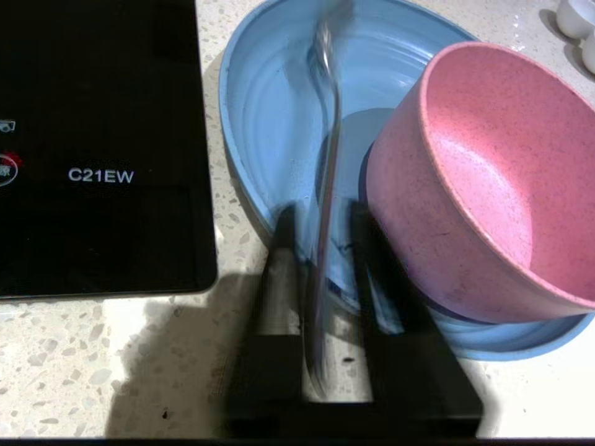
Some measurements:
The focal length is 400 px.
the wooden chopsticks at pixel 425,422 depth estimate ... Not in the image.
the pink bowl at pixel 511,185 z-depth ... 21cm.
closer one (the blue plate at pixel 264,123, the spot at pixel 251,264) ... The spot at pixel 251,264.
